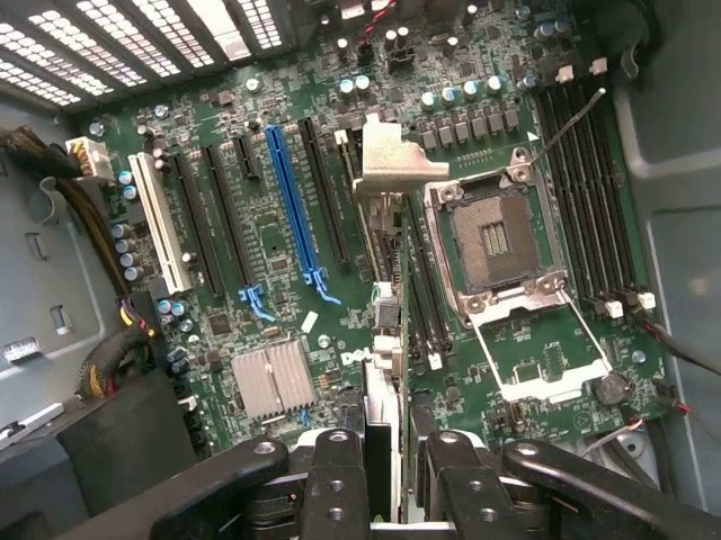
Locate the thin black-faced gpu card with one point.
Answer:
(384, 350)

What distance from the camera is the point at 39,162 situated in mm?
210

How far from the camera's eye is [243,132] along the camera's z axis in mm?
273

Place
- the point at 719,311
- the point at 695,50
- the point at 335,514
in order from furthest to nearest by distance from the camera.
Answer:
the point at 719,311 → the point at 695,50 → the point at 335,514

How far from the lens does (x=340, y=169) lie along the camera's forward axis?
27.5 centimetres

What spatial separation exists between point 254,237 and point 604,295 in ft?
0.72

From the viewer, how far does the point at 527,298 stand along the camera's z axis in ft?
0.90

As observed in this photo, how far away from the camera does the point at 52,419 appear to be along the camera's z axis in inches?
7.68

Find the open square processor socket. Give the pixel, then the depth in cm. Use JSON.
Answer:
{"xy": [492, 239], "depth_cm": 27.8}

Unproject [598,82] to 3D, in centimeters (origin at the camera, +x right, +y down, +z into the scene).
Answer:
(14.8, -11.9, 27.1)

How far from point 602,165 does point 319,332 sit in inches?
8.04

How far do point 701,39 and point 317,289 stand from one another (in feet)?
0.76

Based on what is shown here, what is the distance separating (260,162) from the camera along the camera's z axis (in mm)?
274

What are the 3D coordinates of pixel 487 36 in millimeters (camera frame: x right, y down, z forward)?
(78, -146, 269)

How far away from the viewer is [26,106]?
9.35 inches

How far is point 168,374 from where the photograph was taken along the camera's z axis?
275mm

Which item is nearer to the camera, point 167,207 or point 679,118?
point 679,118

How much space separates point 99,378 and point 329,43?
0.23 m

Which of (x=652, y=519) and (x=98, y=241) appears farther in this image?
(x=98, y=241)
